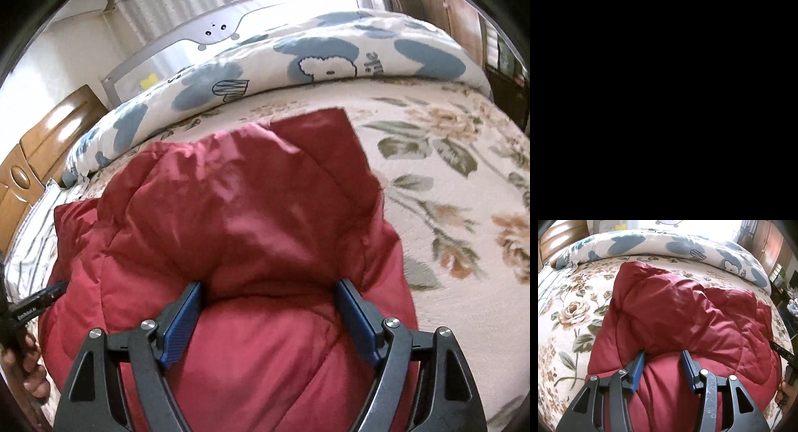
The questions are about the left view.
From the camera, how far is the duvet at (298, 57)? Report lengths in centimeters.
39.5 cm
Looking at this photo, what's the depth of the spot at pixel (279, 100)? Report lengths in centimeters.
42.6 cm
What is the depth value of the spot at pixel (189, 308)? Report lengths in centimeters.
9.3 cm
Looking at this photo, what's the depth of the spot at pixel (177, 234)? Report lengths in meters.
0.114 m
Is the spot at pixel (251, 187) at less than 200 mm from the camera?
yep
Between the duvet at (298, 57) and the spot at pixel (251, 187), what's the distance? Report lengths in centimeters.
51.5 cm
